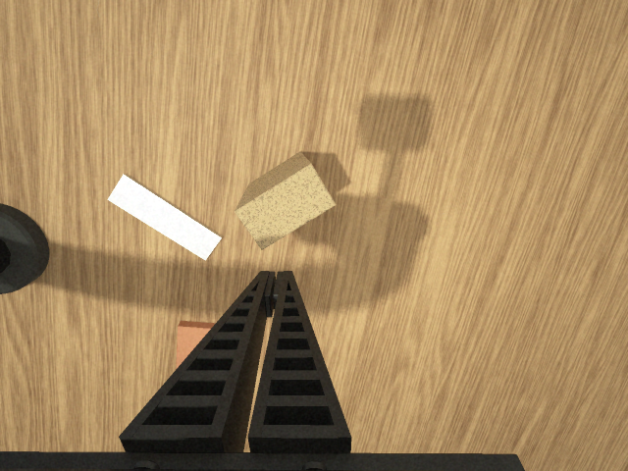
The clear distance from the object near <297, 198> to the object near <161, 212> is 0.055 m.
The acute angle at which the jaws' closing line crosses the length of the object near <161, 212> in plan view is 38 deg.
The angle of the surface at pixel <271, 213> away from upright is 90 deg.
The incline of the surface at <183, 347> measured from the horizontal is 1 deg.
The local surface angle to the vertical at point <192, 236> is 90 deg.
